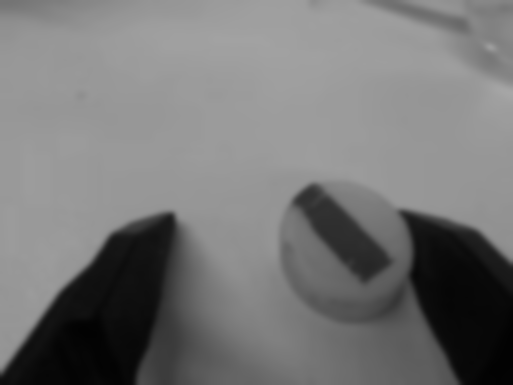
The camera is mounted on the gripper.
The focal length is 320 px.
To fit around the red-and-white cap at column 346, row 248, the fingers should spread 3.5 centimeters.
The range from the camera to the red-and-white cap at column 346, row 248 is 8.2 centimeters.
